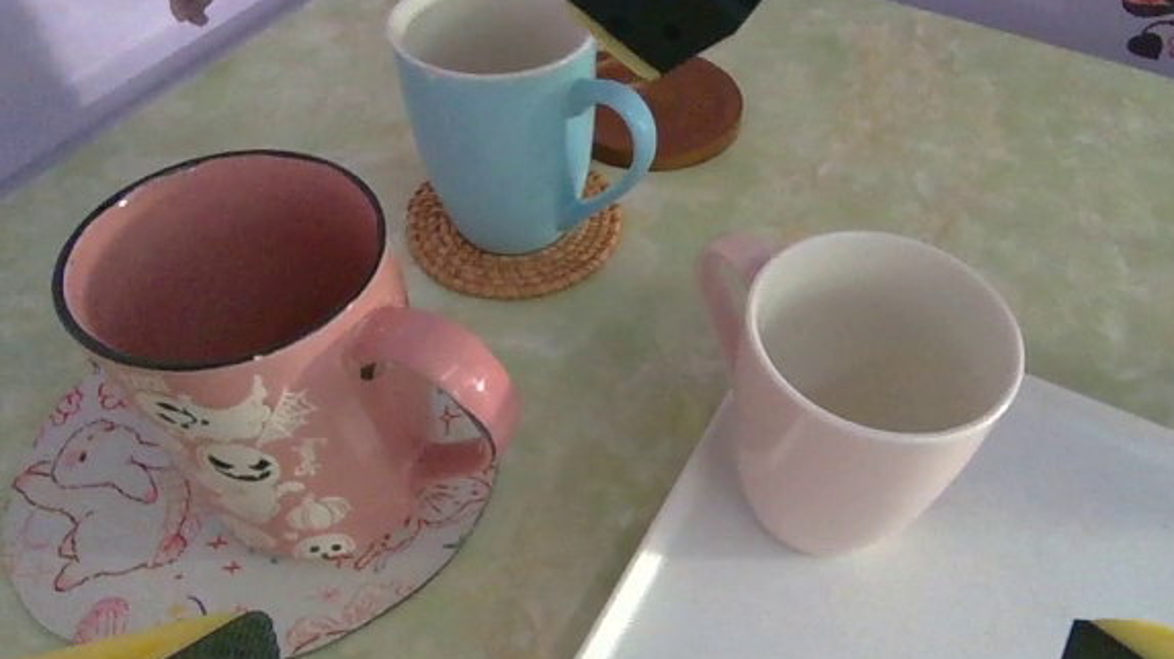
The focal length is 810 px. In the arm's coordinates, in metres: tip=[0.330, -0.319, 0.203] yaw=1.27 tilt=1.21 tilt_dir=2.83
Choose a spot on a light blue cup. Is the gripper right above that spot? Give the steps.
Light blue cup: at (502, 91)
Going straight down, the gripper lands: below the picture
Gap right in the picture: about -0.062 m
Gap up in the picture: about 0.231 m
Picture right, in the arm's axes = (cos(yaw), sin(yaw)) = (cos(1.27), sin(1.27)) = (0.296, 0.955)
Picture up, in the arm's axes = (-sin(yaw), cos(yaw)) = (-0.955, 0.296)
Move = gap right * picture right + gap up * picture up = -0.062 * (0.296, 0.955) + 0.231 * (-0.955, 0.296) = (-0.239, 0.009) m
Goal = tip + move = (0.330, -0.319) + (-0.239, 0.009) = (0.091, -0.310) m
Distance to move = sqrt((-0.239)^2 + 0.009^2) = 0.239 m
Lined up (within 0.02 m)? 0.239 >= 0.02, so no
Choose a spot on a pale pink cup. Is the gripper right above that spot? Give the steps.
Pale pink cup: at (875, 357)
Going straight down, the gripper lands: below the picture
Gap right in the picture: about 0.076 m
Gap up in the picture: about 0.144 m
Picture right, in the arm's axes = (cos(yaw), sin(yaw)) = (cos(1.27), sin(1.27)) = (0.296, 0.955)
Picture up, in the arm's axes = (-sin(yaw), cos(yaw)) = (-0.955, 0.296)
Move = gap right * picture right + gap up * picture up = 0.076 * (0.296, 0.955) + 0.144 * (-0.955, 0.296) = (-0.115, 0.115) m
Goal = tip + move = (0.330, -0.319) + (-0.115, 0.115) = (0.215, -0.204) m
Distance to move = sqrt((-0.115)^2 + 0.115^2) = 0.163 m
Lined up (within 0.02 m)? 0.163 >= 0.02, so no
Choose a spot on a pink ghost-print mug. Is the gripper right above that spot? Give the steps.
Pink ghost-print mug: at (230, 285)
Going straight down, the gripper lands: below the picture
Gap right in the picture: about -0.143 m
Gap up in the picture: about 0.147 m
Picture right, in the arm's axes = (cos(yaw), sin(yaw)) = (cos(1.27), sin(1.27)) = (0.296, 0.955)
Picture up, in the arm's axes = (-sin(yaw), cos(yaw)) = (-0.955, 0.296)
Move = gap right * picture right + gap up * picture up = -0.143 * (0.296, 0.955) + 0.147 * (-0.955, 0.296) = (-0.183, -0.093) m
Goal = tip + move = (0.330, -0.319) + (-0.183, -0.093) = (0.147, -0.412) m
Distance to move = sqrt((-0.183)^2 + (-0.093)^2) = 0.205 m
Lined up (within 0.02 m)? 0.205 >= 0.02, so no
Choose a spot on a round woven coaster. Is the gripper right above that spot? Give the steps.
Round woven coaster: at (476, 273)
Going straight down, the gripper lands: below the picture
Gap right in the picture: about -0.087 m
Gap up in the picture: about 0.235 m
Picture right, in the arm's axes = (cos(yaw), sin(yaw)) = (cos(1.27), sin(1.27)) = (0.296, 0.955)
Picture up, in the arm's axes = (-sin(yaw), cos(yaw)) = (-0.955, 0.296)
Move = gap right * picture right + gap up * picture up = -0.087 * (0.296, 0.955) + 0.235 * (-0.955, 0.296) = (-0.250, -0.014) m
Goal = tip + move = (0.330, -0.319) + (-0.250, -0.014) = (0.080, -0.333) m
Distance to move = sqrt((-0.250)^2 + (-0.014)^2) = 0.250 m
Lined up (within 0.02 m)? 0.250 >= 0.02, so no
